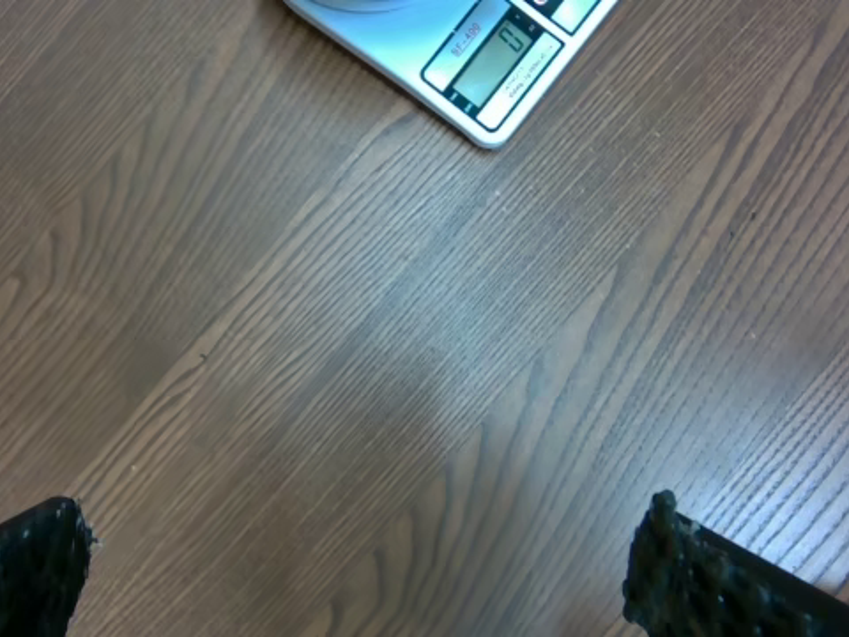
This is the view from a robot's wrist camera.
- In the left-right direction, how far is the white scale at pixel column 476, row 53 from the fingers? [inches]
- 2.6 in right
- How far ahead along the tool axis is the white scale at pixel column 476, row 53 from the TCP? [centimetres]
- roughly 29.1 cm
